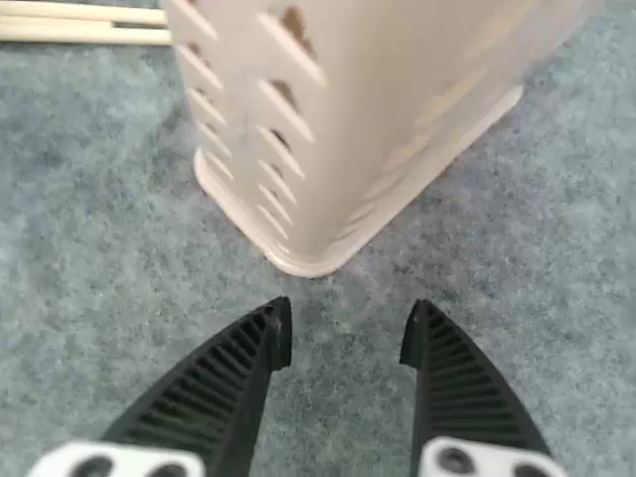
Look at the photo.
Comparing the basket located at x=328, y=129 with the point at x=305, y=374, the object at greater depth is the point at x=305, y=374.
A straight line from the point at x=547, y=206 to the basket located at x=328, y=129 would be 14.6 centimetres long.
The distance from the point at x=271, y=137 to the point at x=305, y=374 is 9.2 centimetres.
The camera sees the point at x=547, y=206 at a depth of 18.7 centimetres.
The depth at the point at x=442, y=163 is 18.3 centimetres.
Straight-line distance, the point at x=538, y=101 to the point at x=442, y=163: 6.0 centimetres.
